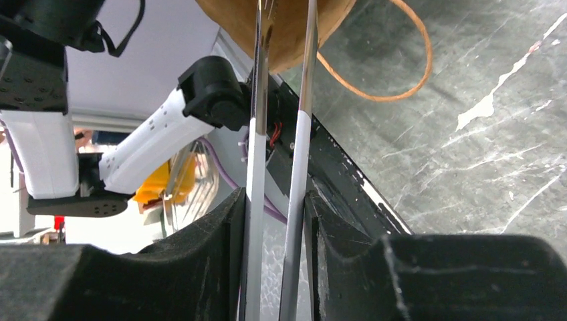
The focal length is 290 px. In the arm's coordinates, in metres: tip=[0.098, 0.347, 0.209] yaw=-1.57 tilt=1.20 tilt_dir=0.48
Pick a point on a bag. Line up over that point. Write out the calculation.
Bag: pixel (241, 21)
Spot straight below the gripper: (443, 192)
Error right in the picture ≈ -0.109 m
Error up in the picture ≈ 0.161 m
Picture right, in the arm's axes = (cos(yaw), sin(yaw)) = (cos(-1.57), sin(-1.57)) = (0.001, -1.000)
Picture up, in the arm's axes = (-sin(yaw), cos(yaw)) = (1.000, 0.001)
Move = error right * picture right + error up * picture up = -0.109 * (0.001, -1.000) + 0.161 * (1.000, 0.001) = (0.161, 0.109) m
Target = tip + move = (0.098, 0.347) + (0.161, 0.109) = (0.259, 0.456) m
Distance to move = sqrt(0.161^2 + 0.109^2) = 0.194 m
Lined up already (within 0.02 m)? 0.194 >= 0.02, so no
